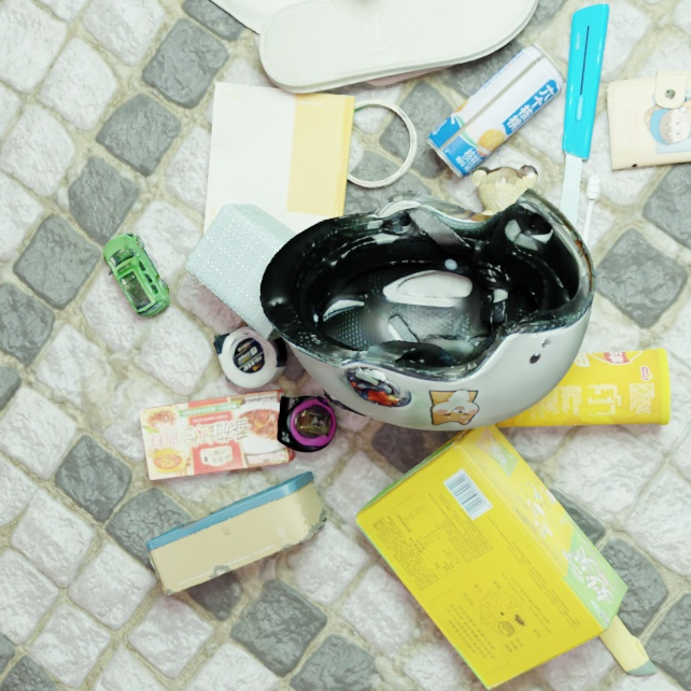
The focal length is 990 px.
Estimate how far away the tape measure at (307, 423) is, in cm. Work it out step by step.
Opposite edges: (277, 424), (337, 424)
Physical span: about 5.9 cm
Span in the image = 337 - 277 = 60 px
Depth = focal length * physical span / span in the image = 990 * 5.9 / 60 = 97.3 cm
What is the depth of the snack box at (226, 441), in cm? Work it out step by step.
Opposite edges: (143, 446), (278, 427)
Physical span: about 14.0 cm
Span in the image = sqrt((278 - 143)^2 + (446 - 427)^2) = 136 px
Depth = focal length * physical span / span in the image = 990 * 14.0 / 136 = 101.9 cm
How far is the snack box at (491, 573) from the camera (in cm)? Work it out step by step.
Opposite edges: (421, 461), (570, 650)
Physical span: about 22.3 cm
Span in the image = sqrt((570 - 421)^2 + (650 - 461)^2) = 241 px
Depth = focal length * physical span / span in the image = 990 * 22.3 / 241 = 91.6 cm
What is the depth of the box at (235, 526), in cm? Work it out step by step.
Opposite edges: (155, 573), (322, 501)
Physical span: about 18.1 cm
Span in the image = sqrt((322 - 155)^2 + (573 - 501)^2) = 182 px
Depth = focal length * physical span / span in the image = 990 * 18.1 / 182 = 98.5 cm
